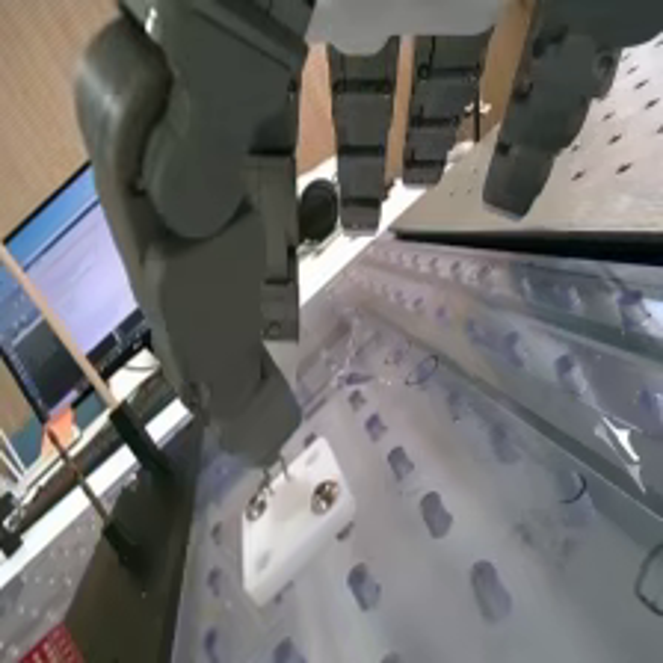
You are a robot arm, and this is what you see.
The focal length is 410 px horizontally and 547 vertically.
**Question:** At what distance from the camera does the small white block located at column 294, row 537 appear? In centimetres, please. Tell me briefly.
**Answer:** Estimated at 12.9 centimeters.

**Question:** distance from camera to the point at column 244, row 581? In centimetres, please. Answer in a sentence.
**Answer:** Its depth is about 12.9 centimeters.

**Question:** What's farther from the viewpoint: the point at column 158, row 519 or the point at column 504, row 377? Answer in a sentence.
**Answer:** The point at column 158, row 519 is the more distant one.

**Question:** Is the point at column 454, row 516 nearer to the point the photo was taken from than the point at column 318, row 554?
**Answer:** yes

